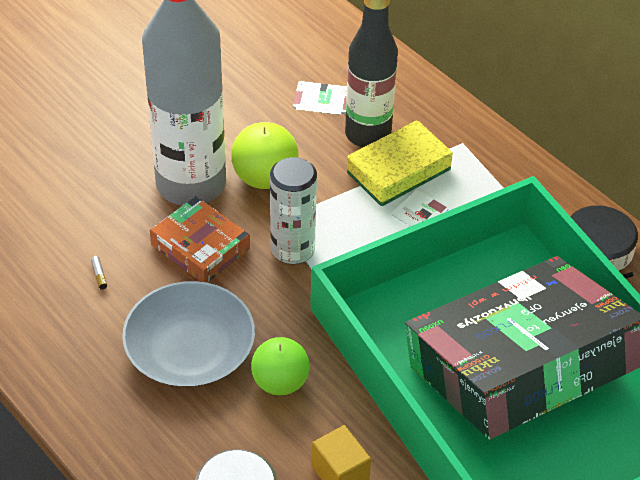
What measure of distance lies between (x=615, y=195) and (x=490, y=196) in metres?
0.634

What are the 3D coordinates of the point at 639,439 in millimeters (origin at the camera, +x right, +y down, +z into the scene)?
(343, 214, 1538)

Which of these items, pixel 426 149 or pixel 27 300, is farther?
pixel 426 149

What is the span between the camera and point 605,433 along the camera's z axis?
154.2 cm

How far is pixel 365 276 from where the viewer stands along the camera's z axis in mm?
1646

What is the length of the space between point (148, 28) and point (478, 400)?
21.62 inches

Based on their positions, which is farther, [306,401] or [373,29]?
[373,29]

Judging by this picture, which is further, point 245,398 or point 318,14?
point 318,14

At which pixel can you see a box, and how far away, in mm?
(524,345), 1495 mm

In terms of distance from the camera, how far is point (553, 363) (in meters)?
1.469

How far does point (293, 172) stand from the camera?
5.273 ft

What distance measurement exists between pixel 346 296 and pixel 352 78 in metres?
0.282

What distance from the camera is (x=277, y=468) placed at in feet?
4.956

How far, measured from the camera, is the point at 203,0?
2.013 metres

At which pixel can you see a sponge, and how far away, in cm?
(399, 163), 176.4 cm

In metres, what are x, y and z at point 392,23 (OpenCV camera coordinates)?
(0.126, -0.377, 2.492)

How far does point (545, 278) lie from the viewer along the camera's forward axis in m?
1.595

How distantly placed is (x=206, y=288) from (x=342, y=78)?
0.417 m

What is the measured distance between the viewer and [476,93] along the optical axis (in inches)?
94.50
